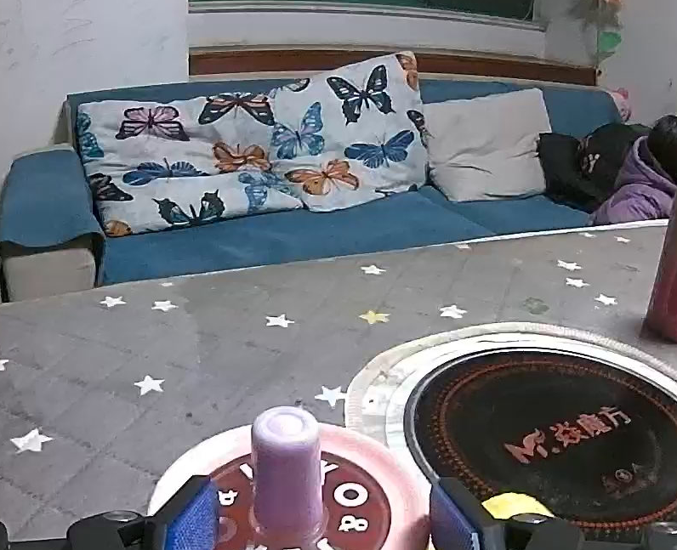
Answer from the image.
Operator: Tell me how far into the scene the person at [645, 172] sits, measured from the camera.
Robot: Roughly 54.2 inches
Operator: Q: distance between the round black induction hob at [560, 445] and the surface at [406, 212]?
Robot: Roughly 61.4 inches
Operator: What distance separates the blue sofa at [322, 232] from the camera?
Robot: Roughly 68.9 inches
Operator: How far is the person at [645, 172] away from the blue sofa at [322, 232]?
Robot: Roughly 34.3 inches
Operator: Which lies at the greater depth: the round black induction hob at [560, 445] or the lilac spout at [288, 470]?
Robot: The round black induction hob
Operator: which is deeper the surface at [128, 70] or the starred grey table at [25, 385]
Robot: The surface at [128, 70]
